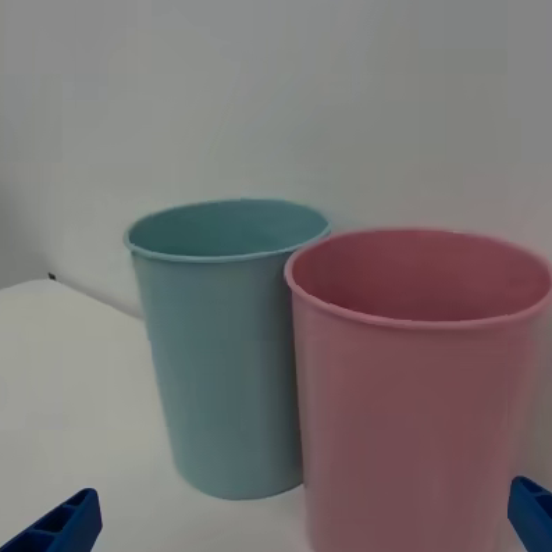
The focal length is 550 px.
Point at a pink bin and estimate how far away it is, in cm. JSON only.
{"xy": [415, 385], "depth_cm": 28.8}
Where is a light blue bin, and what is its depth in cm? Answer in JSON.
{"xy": [216, 299], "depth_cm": 37.6}
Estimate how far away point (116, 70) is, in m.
0.62
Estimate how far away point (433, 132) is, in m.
0.40
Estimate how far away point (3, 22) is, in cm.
74.4
